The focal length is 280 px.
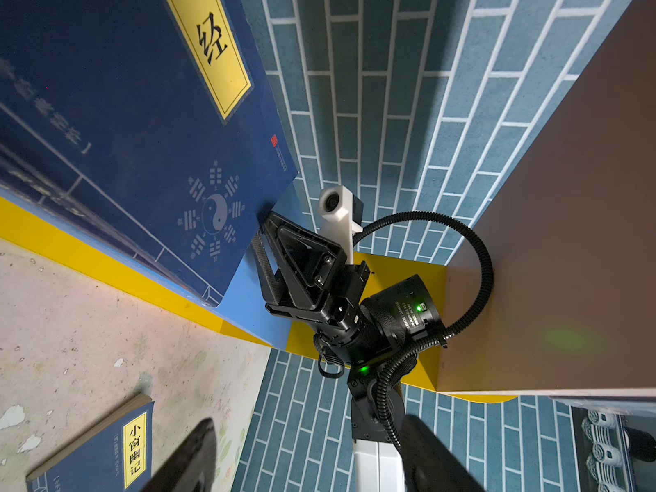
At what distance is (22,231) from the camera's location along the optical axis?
201mm

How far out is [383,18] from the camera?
36.1cm

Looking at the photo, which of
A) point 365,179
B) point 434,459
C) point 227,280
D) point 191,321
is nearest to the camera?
point 434,459

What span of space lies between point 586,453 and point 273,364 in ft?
2.762

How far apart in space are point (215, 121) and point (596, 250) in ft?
0.738

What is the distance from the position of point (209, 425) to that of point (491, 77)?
0.468 m

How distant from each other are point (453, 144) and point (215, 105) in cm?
42.5

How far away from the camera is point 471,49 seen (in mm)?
371

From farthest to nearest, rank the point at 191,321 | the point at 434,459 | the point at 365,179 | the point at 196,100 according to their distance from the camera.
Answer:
the point at 365,179 > the point at 191,321 > the point at 196,100 > the point at 434,459

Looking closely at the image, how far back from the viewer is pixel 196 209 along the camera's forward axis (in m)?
0.155

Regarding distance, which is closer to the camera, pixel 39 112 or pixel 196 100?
pixel 39 112

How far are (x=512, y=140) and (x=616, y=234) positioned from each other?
0.353 meters

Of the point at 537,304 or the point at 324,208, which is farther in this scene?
the point at 324,208

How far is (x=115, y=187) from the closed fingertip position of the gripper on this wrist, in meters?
0.117

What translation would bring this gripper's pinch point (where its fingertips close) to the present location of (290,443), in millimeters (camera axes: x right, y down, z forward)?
(-102, 474, 662)

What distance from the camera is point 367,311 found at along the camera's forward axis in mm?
269

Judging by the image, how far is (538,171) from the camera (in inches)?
9.87

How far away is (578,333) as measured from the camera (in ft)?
0.541

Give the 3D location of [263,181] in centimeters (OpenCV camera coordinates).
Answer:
(-5.2, -4.5, 21.5)

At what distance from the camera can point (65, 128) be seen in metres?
0.093

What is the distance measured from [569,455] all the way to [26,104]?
106.6 cm

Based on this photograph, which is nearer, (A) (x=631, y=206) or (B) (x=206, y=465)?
(B) (x=206, y=465)

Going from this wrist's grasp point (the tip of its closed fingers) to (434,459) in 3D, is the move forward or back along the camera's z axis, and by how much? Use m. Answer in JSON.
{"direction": "back", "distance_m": 0.019}

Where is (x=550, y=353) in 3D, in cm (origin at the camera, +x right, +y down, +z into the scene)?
(14.2, 6.5, 18.4)

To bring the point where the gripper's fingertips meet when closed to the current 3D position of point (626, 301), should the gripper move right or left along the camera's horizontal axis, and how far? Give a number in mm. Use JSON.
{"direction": "right", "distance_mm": 148}

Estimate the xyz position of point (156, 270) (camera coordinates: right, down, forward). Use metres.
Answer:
(-0.100, 0.014, 0.153)

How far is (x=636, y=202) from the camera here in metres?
0.149
